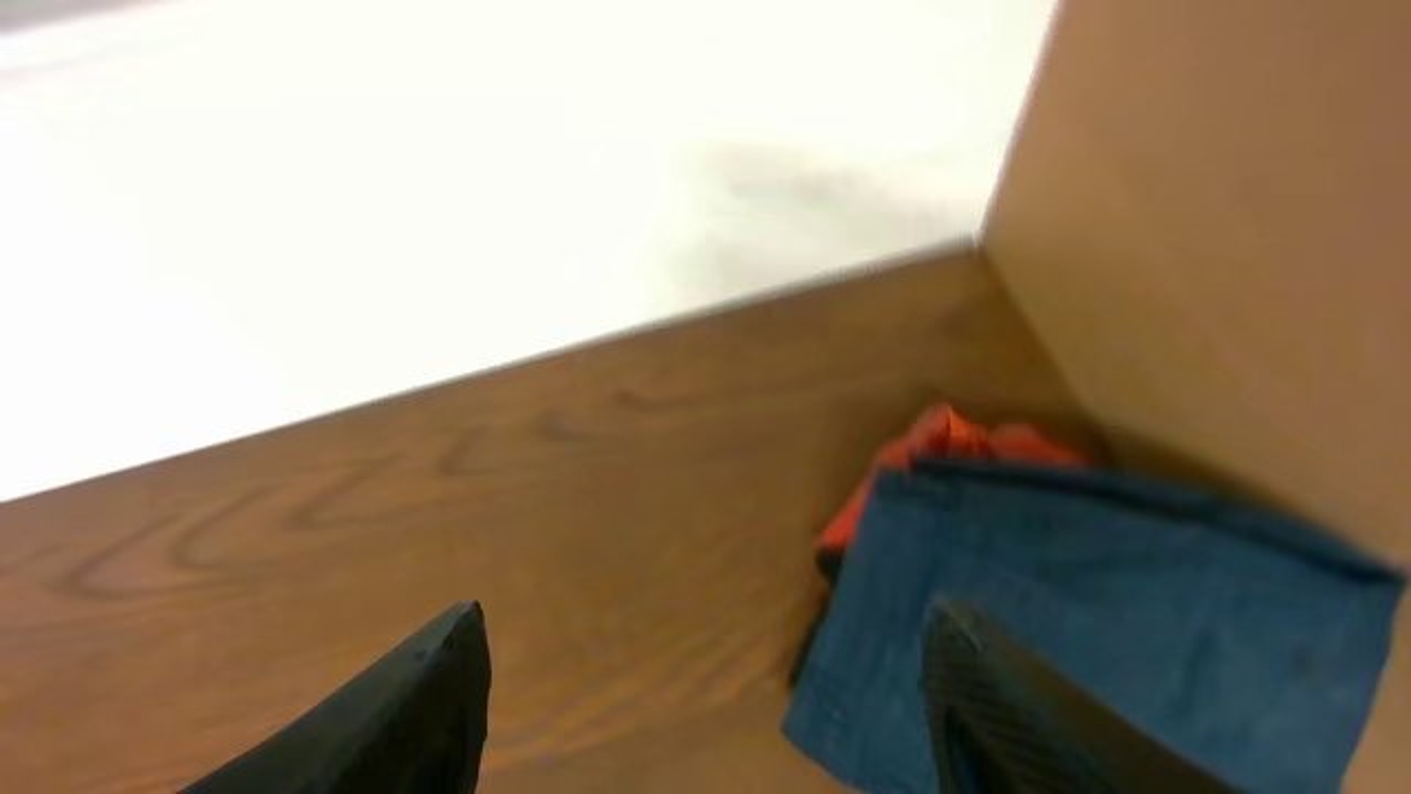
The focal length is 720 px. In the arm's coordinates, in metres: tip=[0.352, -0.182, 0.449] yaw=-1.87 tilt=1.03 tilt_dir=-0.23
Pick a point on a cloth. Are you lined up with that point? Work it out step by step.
Cloth: pixel (1207, 614)
Spot straight below the gripper: below the image
Offset right in the image ≈ 0.235 m
Offset up in the image ≈ 0.091 m
Image right, in the arm's axes = (cos(yaw), sin(yaw)) = (cos(-1.87), sin(-1.87)) = (-0.295, -0.956)
Image up, in the arm's axes = (-sin(yaw), cos(yaw)) = (0.956, -0.295)
Move = offset right × image right + offset up × image up = 0.235 × (-0.295, -0.956) + 0.091 × (0.956, -0.295) = (0.018, -0.252) m
New position = tip + move = (0.352, -0.182) + (0.018, -0.252) = (0.370, -0.434) m
Distance to move = √(0.018² + (-0.252)²) = 0.253 m
Lined up (within 0.02 m)? 0.253 ≥ 0.02, so no
